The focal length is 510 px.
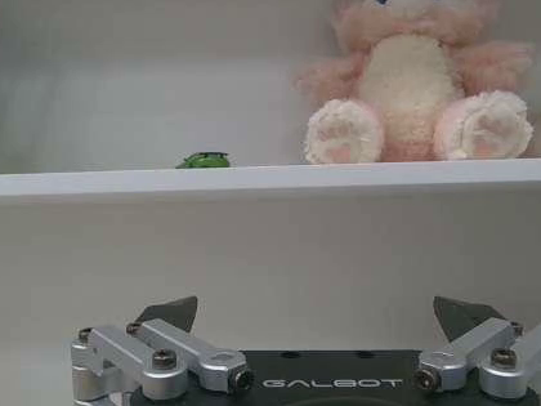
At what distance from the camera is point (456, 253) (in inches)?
24.89

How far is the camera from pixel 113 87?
0.675 meters

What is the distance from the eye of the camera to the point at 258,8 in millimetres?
660

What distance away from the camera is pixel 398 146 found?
501 millimetres

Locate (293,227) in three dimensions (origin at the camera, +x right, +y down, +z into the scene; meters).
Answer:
(0.028, 0.031, 0.649)

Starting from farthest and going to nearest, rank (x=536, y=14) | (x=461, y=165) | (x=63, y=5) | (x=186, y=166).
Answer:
(x=63, y=5), (x=536, y=14), (x=186, y=166), (x=461, y=165)

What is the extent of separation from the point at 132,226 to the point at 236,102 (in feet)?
0.690

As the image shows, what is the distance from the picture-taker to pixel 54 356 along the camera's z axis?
67.4 cm

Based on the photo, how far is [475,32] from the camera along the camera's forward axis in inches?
21.33

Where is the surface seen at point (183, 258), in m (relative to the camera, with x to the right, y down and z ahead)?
(-0.112, 0.071, 0.661)

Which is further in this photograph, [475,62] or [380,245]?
[380,245]

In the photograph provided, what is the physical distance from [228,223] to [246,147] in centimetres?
10.1

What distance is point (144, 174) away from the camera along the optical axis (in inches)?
16.61

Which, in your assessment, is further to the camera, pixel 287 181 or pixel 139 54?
pixel 139 54

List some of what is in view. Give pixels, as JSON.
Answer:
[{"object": "tiny green toy car", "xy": [205, 161]}]

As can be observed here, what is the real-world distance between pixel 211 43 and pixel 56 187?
32.4 centimetres

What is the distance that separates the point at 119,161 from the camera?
0.676 metres

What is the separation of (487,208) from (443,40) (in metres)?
0.222
